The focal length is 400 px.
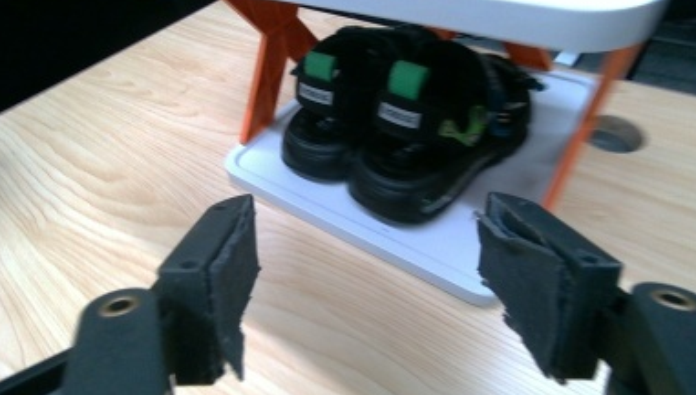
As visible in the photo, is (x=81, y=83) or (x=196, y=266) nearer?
(x=196, y=266)

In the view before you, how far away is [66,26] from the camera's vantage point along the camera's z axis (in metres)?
0.573

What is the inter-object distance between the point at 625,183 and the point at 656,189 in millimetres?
19

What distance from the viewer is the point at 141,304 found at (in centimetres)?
6.3

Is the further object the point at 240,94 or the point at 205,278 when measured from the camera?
the point at 240,94

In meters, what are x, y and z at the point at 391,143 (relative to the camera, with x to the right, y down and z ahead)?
(0.029, -0.036, 0.269)

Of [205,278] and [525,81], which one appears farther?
[525,81]

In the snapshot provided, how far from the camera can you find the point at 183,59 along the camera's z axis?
1.575ft

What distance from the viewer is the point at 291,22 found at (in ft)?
1.079

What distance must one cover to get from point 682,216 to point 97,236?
42.0 centimetres

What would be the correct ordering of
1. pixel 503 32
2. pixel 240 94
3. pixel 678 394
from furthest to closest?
pixel 240 94, pixel 503 32, pixel 678 394

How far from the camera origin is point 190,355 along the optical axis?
0.071m

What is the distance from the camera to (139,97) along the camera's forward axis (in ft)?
1.407

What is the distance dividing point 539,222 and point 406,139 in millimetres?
161

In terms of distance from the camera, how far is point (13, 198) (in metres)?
0.337

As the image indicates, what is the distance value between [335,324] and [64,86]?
1.469 feet

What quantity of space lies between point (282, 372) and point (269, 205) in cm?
12.7

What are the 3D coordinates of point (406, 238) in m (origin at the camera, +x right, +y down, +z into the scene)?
(0.038, 0.027, 0.264)

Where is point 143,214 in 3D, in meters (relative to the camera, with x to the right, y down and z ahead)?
(-0.163, 0.014, 0.312)

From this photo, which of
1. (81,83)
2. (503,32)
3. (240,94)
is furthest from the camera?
(81,83)

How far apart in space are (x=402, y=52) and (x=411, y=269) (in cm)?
14.3

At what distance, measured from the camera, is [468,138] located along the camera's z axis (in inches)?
10.28

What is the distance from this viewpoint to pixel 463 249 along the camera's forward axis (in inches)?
9.98
